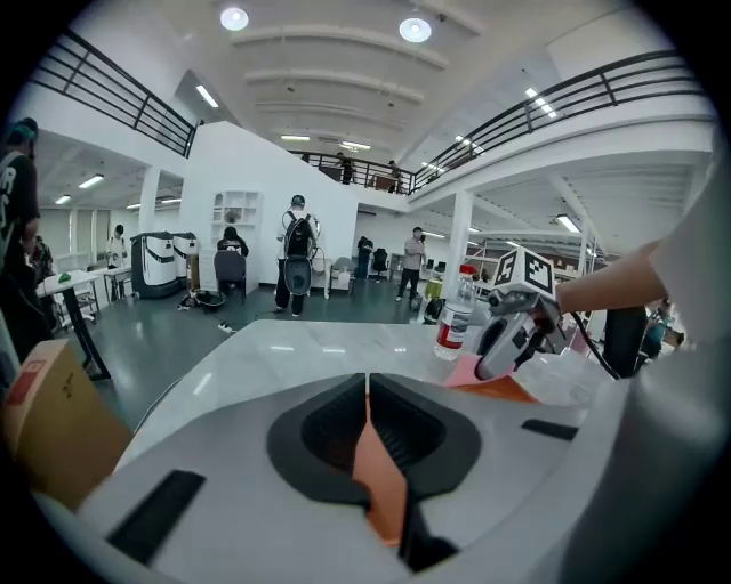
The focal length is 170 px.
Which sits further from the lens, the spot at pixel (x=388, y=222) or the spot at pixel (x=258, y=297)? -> the spot at pixel (x=388, y=222)
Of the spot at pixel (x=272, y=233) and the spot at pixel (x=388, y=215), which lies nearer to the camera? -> the spot at pixel (x=272, y=233)
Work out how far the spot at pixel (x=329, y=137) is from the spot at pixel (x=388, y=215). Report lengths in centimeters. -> 414 centimeters
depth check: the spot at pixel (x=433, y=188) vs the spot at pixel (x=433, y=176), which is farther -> the spot at pixel (x=433, y=176)
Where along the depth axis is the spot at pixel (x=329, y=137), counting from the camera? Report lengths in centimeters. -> 534 centimeters
